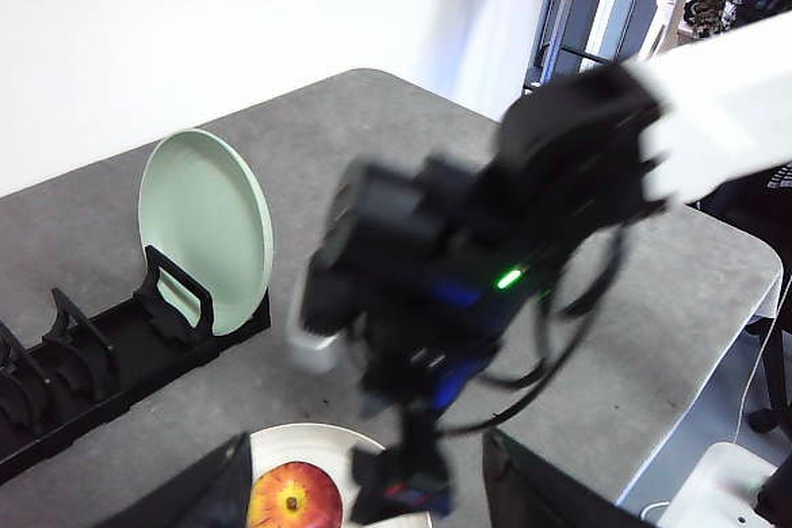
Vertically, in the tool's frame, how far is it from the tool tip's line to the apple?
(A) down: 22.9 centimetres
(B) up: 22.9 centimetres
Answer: A
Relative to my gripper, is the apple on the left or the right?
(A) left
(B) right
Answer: A
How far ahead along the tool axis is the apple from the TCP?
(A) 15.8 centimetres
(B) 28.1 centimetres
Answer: B
